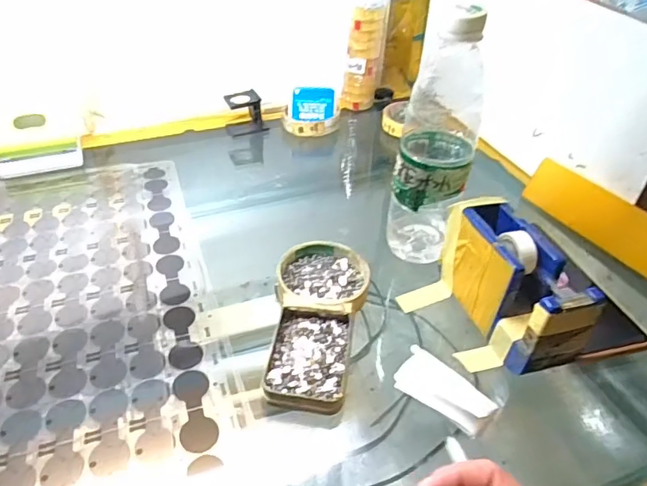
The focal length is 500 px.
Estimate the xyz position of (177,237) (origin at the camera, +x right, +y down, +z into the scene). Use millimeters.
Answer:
(-152, -5, 507)

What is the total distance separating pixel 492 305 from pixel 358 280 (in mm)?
115

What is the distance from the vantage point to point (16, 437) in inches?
12.94

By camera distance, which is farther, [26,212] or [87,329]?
[26,212]

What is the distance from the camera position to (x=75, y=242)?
1.617 feet

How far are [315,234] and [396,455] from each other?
396 mm

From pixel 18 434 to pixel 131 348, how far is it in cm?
9.6

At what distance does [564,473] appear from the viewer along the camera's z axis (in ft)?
2.527

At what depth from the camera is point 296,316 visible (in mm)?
426

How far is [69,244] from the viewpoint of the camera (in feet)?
1.608

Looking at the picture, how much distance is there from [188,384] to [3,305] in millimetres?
197

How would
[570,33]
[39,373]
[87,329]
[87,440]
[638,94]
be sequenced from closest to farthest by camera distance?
[87,440], [39,373], [87,329], [638,94], [570,33]

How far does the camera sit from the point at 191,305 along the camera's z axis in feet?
1.430

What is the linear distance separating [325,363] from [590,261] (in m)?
0.381

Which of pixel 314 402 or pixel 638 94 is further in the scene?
pixel 638 94

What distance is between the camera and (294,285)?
45.0 centimetres

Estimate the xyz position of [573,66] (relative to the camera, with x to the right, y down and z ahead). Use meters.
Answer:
(0.267, -0.190, 0.555)

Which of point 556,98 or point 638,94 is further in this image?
point 556,98

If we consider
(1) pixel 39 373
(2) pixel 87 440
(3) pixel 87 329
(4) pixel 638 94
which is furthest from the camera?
(4) pixel 638 94

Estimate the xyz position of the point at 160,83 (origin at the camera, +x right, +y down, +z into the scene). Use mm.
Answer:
(-247, -241, 736)

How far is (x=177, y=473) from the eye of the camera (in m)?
0.312

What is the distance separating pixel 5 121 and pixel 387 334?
1.832 feet

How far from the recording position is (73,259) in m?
0.475
